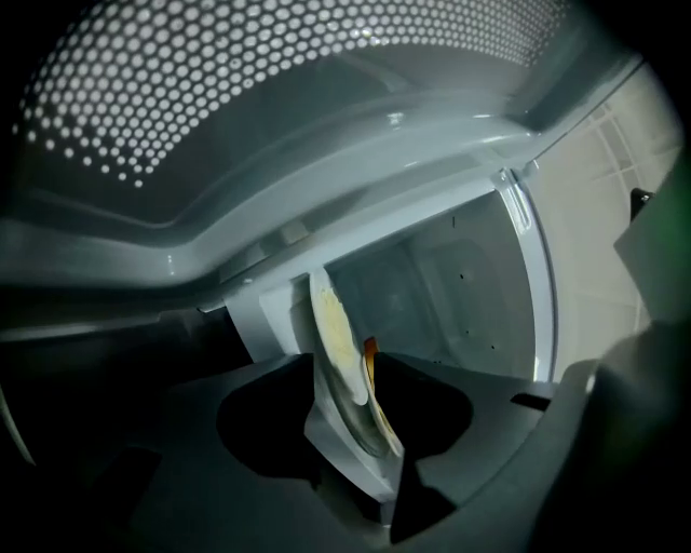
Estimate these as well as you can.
Depth comparison of point column 471, row 221 and point column 261, row 328: the farther is point column 471, row 221.
From where the picture was taken, point column 274, row 280 is about 8.9 centimeters away.
Relative to the camera, point column 256, row 299 sits at a depth of 8.9 centimeters.
Between point column 418, row 326 and point column 472, row 196, the object deeper in the scene is point column 418, row 326.
Point column 459, row 313 appears at a camera distance of 22.5 centimeters.
The real-world distance between point column 459, row 313 and point column 472, row 196 is approximately 20.9 centimeters.
